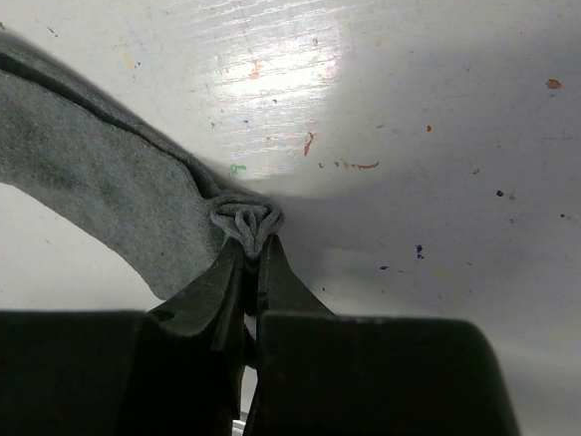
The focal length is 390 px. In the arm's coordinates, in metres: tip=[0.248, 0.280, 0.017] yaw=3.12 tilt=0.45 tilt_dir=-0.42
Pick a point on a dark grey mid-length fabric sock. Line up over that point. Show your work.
Dark grey mid-length fabric sock: at (30, 127)
Where the gripper would land: (264, 229)
Error right in the image ~ -0.105 m
Error up in the image ~ 0.027 m
Image right, in the arm's axes = (cos(yaw), sin(yaw)) = (cos(3.12), sin(3.12)) = (-1.000, 0.022)
Image up, in the arm's axes = (-sin(yaw), cos(yaw)) = (-0.022, -1.000)
Move = error right * image right + error up * image up = -0.105 * (-1.000, 0.022) + 0.027 * (-0.022, -1.000) = (0.104, -0.029) m
New position = tip + move = (0.248, 0.280) + (0.104, -0.029) = (0.352, 0.251) m
Distance to move = sqrt(0.104**2 + (-0.029)**2) = 0.108 m
Lined up before the move (within 0.02 m)? 0.108 >= 0.02, so no
